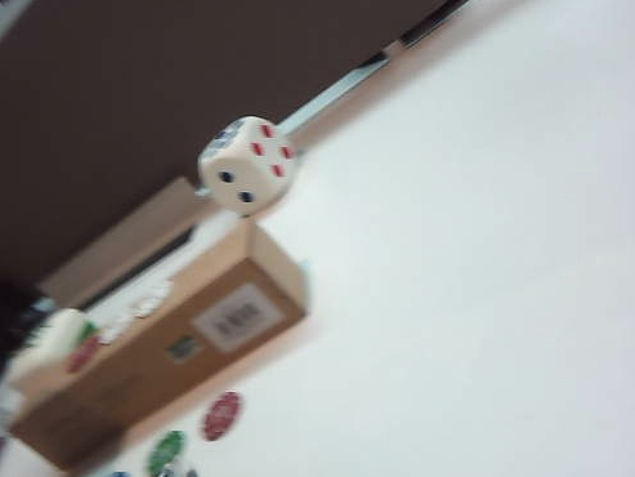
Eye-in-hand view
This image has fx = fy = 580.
**If the arm jogs its gripper a bit to the left in the camera image, does that move it toward or away from the green chip at 169,447?
(a) toward
(b) away from**
(a) toward

**If the green chip at 169,447 were pushed sideways toward the image's middle, would it go right or left?
(a) right
(b) left**
(a) right

